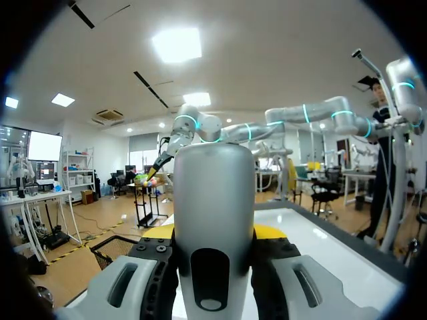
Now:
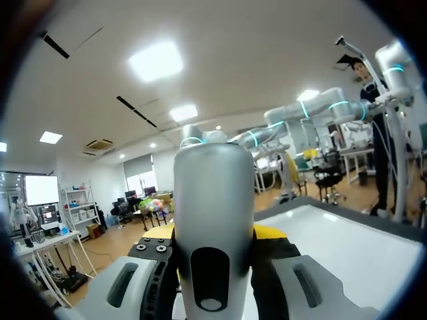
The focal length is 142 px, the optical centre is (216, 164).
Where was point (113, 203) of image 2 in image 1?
[112, 174]
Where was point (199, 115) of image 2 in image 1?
[212, 104]
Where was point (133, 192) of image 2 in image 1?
[133, 167]
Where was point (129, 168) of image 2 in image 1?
[134, 143]
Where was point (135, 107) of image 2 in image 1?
[150, 85]
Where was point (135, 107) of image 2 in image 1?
[150, 84]
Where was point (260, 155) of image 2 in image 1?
[260, 154]
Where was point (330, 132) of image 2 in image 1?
[338, 150]
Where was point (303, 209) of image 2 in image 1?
[284, 212]
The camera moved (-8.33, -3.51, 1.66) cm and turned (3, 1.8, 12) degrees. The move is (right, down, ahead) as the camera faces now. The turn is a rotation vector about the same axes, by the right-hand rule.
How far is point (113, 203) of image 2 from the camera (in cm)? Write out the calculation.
Match in image 1: (112, 174)
Lens distortion: too large to triangulate
Depth by eye: about 410.7 cm
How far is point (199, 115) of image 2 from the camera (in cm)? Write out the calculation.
Match in image 1: (212, 104)
Lens distortion: too large to triangulate
Depth by eye: about 358.3 cm
